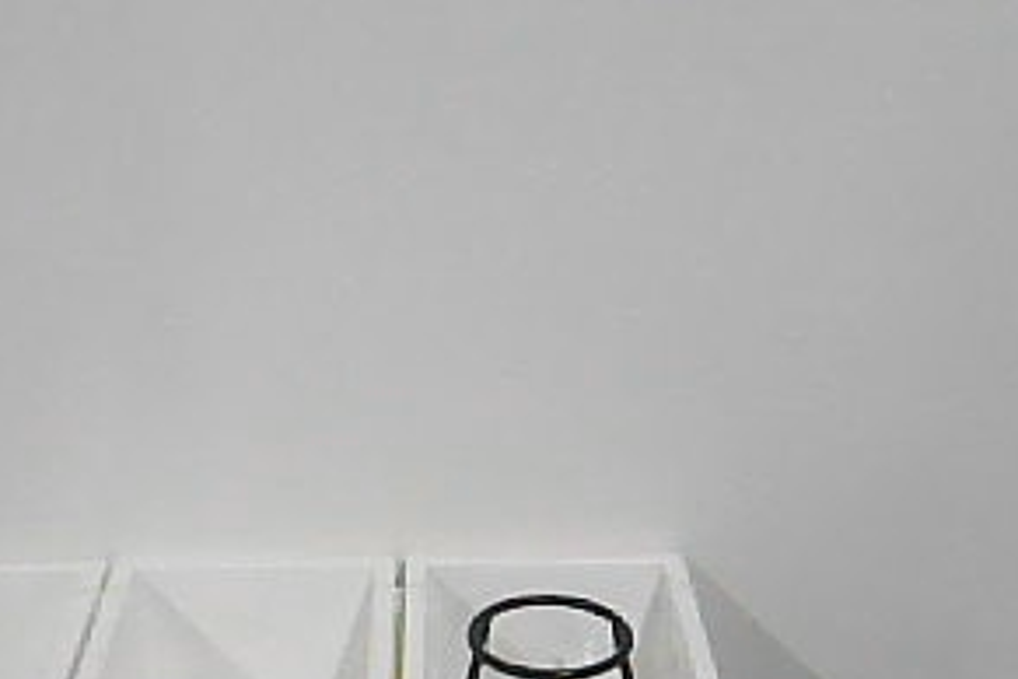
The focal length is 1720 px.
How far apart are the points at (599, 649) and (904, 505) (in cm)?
18.3
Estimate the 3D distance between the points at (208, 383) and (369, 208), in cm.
12.5
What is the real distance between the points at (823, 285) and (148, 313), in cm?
34.9
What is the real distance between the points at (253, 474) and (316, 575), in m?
0.066
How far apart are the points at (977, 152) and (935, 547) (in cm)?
21.5
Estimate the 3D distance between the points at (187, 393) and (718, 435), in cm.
28.3
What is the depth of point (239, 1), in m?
0.826
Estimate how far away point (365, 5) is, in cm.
82.9
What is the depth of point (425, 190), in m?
0.868
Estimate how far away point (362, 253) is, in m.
0.881
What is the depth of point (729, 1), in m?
0.834
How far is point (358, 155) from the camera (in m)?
0.859
